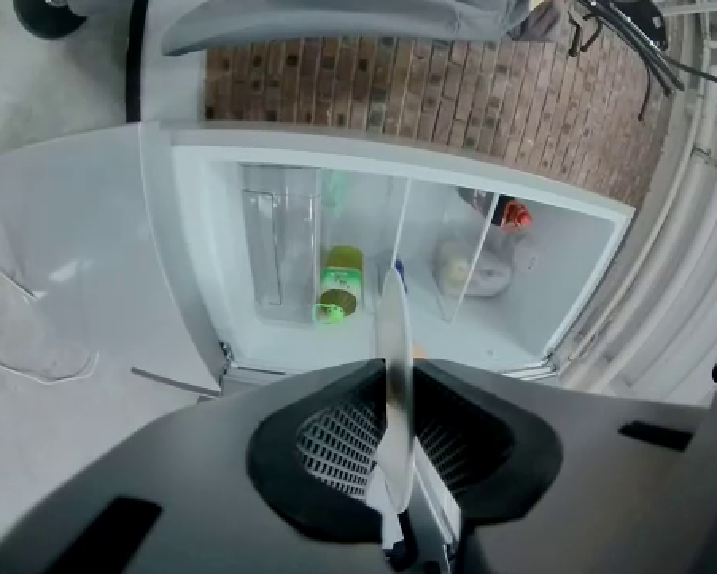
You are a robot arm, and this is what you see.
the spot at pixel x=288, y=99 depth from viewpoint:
25.7 in
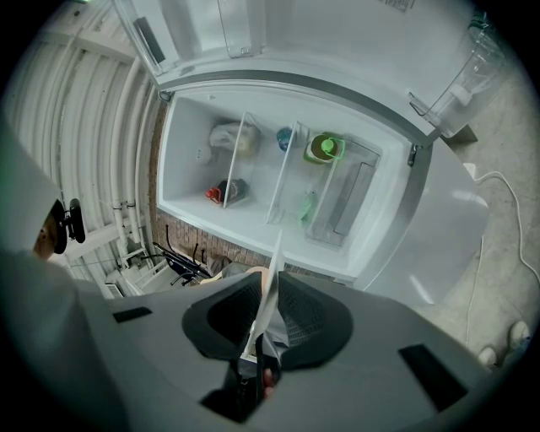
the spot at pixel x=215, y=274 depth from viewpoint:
24.4 in
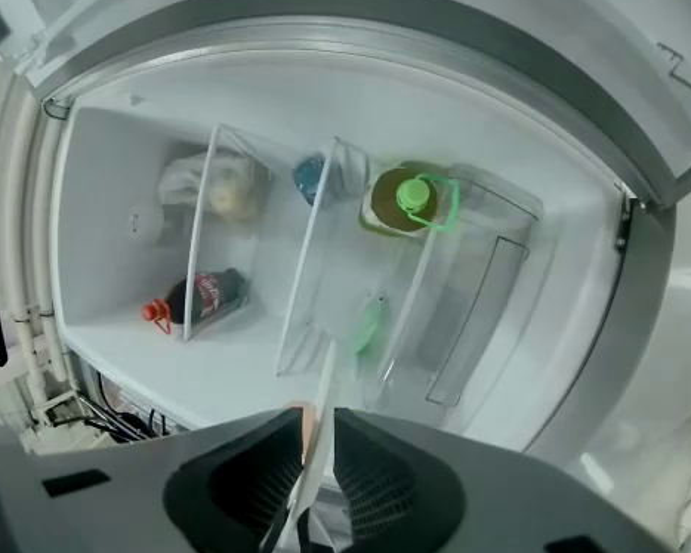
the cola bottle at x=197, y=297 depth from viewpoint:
15.5 in
